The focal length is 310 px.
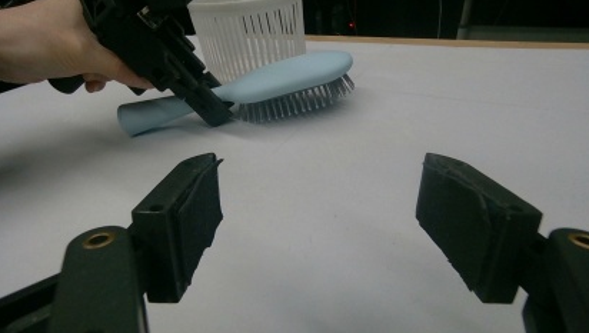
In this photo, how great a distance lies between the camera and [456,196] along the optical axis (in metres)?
0.09

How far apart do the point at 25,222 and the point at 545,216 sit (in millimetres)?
327

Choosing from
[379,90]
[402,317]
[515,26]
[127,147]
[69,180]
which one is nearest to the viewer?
[402,317]

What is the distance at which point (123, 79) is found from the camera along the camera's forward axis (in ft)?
0.81

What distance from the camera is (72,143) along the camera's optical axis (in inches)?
12.04

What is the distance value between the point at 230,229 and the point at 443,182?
130mm

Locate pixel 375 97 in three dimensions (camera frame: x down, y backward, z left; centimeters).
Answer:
(-6.7, -30.1, -7.8)

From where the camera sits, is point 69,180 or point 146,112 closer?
point 69,180

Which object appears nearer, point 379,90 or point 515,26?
point 379,90

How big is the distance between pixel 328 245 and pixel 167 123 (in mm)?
225

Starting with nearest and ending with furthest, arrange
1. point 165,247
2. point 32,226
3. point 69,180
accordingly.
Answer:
point 165,247 < point 32,226 < point 69,180

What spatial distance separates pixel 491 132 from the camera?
23.1 cm

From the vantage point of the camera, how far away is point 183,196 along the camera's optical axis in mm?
75

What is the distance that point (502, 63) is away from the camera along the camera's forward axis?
12.98 inches

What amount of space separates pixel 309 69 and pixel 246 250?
15.7 cm

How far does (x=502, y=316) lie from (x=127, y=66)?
0.28 m

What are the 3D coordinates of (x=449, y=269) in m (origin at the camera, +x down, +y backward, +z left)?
(0.049, -0.146, -0.073)

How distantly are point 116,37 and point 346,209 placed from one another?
0.664 ft

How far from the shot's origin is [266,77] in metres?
0.26

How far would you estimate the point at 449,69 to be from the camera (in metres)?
0.34

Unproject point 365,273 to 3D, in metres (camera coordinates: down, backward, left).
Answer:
(0.052, -0.150, -0.034)

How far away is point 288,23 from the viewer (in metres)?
0.32

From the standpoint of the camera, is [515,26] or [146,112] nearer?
[146,112]
